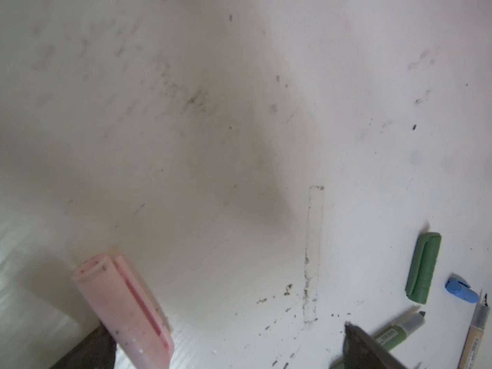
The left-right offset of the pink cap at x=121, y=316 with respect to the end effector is 40 millimetres to the left.
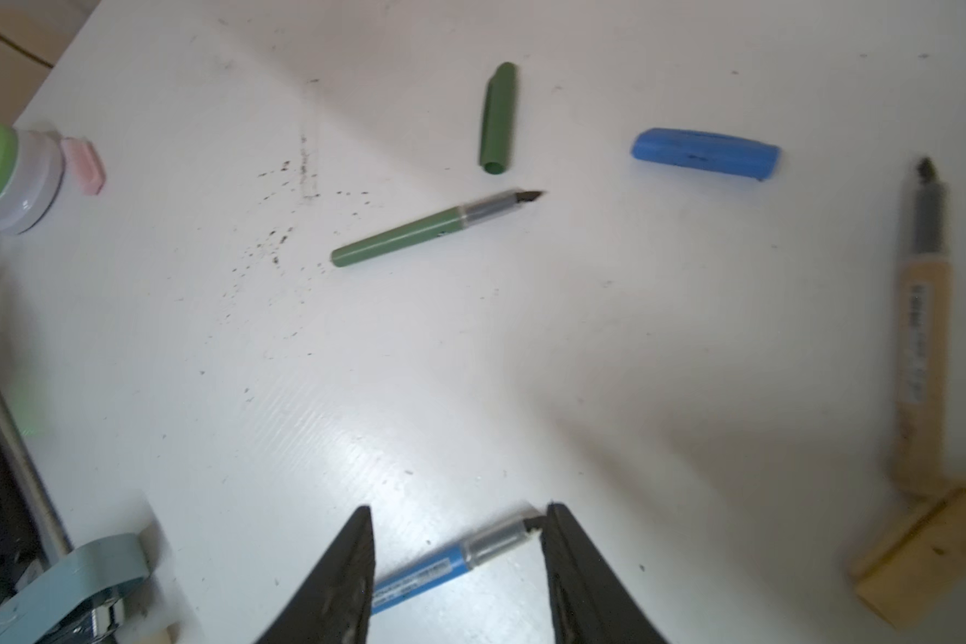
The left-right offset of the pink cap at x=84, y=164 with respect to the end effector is 309 millimetres to the left.
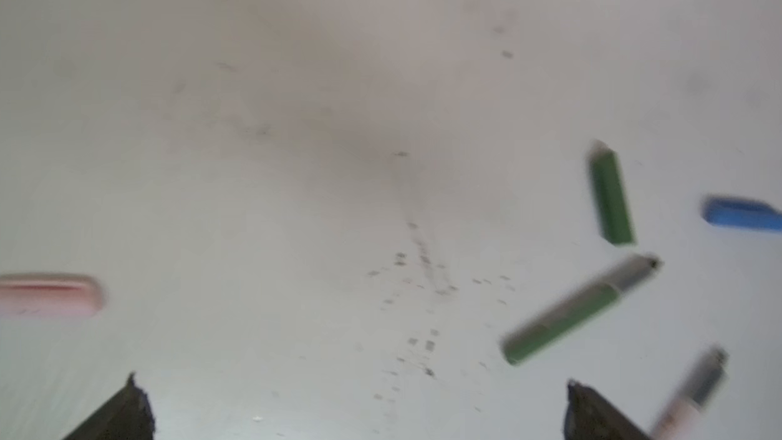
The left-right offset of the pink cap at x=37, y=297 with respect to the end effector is 168 millimetres to the left.
